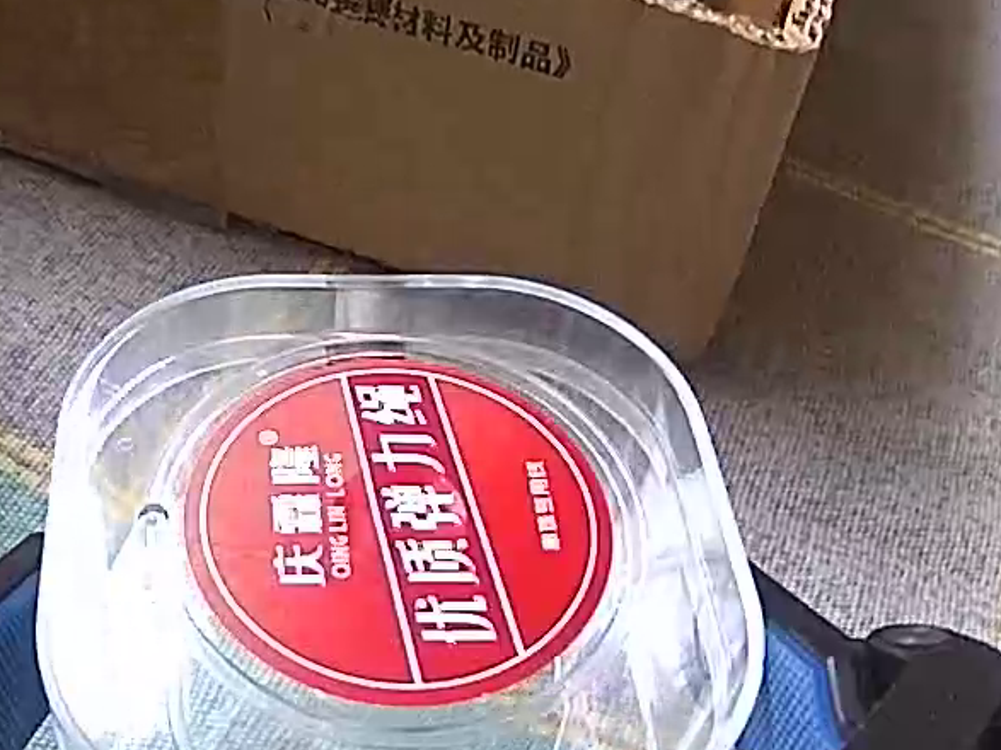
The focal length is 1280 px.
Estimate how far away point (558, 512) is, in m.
0.12
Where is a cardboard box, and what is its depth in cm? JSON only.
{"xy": [350, 67], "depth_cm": 21.9}
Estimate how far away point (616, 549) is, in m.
0.12
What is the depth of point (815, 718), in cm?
9.9
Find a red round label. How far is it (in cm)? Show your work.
Location: (398, 529)
Endpoints: (186, 530), (611, 530)
Span in pixels = 611 − 186 = 425 px
Physical span ≈ 4.0 cm
Distance from the camera = focal length × physical span / span in pixels = 1280 × 4.0 / 425 = 12.0 cm
